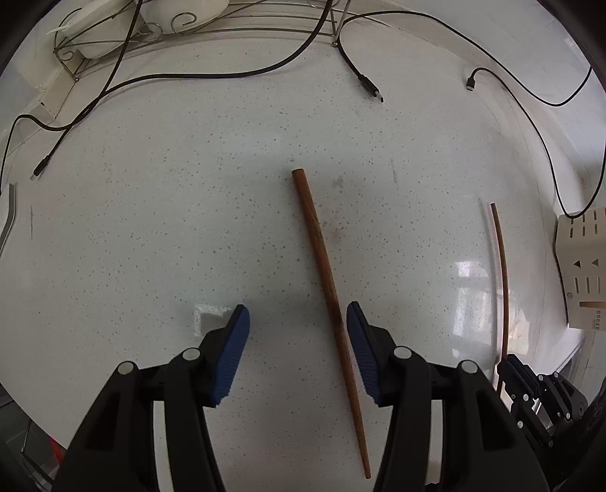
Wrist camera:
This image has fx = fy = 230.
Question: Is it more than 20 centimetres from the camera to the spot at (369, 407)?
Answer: no

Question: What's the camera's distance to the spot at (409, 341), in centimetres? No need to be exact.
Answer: The spot at (409, 341) has a depth from the camera of 14 centimetres.

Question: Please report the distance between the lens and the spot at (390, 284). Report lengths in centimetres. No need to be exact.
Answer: The camera sees the spot at (390, 284) at a depth of 14 centimetres.

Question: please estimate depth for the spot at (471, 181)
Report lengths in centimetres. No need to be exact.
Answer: In camera coordinates, the spot at (471, 181) has a depth of 15 centimetres.

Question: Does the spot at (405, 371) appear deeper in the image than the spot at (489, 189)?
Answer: no

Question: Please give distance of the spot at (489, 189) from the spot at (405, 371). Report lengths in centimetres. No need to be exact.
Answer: The segment joining the spot at (489, 189) and the spot at (405, 371) has a length of 19 centimetres.

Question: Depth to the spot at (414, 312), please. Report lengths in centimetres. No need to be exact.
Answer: The z-distance from the camera to the spot at (414, 312) is 14 centimetres.

